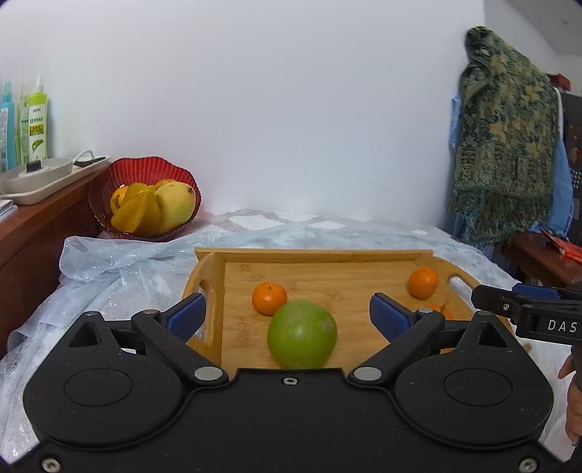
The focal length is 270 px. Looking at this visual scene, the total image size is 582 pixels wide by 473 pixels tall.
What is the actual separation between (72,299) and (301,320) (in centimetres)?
27.9

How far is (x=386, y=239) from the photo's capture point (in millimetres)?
538

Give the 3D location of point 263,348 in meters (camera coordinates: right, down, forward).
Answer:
(-0.024, 0.110, 0.234)

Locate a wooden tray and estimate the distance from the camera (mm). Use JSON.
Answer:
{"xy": [313, 252], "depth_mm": 387}

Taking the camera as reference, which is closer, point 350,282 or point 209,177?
point 350,282

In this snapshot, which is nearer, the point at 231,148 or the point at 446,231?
the point at 231,148

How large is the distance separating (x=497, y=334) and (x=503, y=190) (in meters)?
0.812

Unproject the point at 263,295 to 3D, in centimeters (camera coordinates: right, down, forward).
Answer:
(-2.6, 6.7, 26.9)

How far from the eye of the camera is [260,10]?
46.8 centimetres

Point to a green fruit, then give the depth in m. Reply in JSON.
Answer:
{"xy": [302, 335], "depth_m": 0.193}

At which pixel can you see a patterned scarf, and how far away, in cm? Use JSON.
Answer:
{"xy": [506, 146], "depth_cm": 57.8}

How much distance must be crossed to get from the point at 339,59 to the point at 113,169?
0.559 meters

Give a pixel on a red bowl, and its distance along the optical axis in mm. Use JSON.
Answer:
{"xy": [145, 170], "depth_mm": 509}

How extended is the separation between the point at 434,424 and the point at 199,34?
682mm

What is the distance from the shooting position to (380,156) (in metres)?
0.667

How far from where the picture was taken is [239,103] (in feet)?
1.824

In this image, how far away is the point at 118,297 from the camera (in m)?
0.271

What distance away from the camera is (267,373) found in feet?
0.203

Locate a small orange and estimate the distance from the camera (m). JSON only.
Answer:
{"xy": [269, 298], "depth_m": 0.267}

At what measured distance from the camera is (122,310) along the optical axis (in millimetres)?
254

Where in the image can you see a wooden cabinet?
(33,233)

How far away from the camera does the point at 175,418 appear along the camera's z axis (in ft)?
0.141

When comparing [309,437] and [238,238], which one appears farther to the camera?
[238,238]
